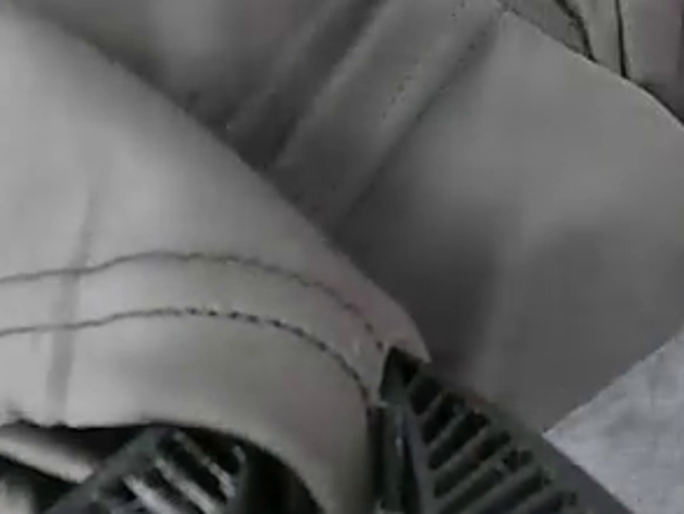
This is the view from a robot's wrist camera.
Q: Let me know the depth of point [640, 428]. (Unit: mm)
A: about 209 millimetres
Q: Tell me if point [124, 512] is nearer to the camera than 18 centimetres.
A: yep
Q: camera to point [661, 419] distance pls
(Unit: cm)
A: about 20.9 centimetres
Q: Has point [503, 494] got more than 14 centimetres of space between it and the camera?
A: nope
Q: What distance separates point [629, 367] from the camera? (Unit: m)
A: about 0.198 metres
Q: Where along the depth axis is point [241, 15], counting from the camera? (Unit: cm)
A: about 19.0 centimetres
